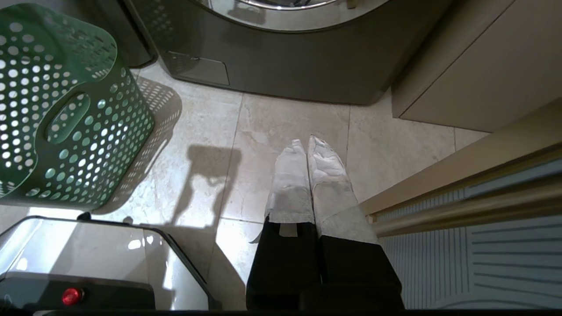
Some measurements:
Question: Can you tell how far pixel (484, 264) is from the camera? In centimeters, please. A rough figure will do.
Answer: Its depth is about 31 cm.

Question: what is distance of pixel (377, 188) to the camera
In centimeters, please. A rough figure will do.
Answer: 79 cm, roughly.

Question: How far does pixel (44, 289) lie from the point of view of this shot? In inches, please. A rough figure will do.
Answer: Roughly 18 in.

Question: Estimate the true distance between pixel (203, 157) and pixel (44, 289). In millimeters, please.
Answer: Somewhere around 438 mm.

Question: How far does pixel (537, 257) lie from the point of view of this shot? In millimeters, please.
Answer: About 248 mm.

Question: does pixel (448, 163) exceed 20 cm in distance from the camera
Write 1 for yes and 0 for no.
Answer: 1

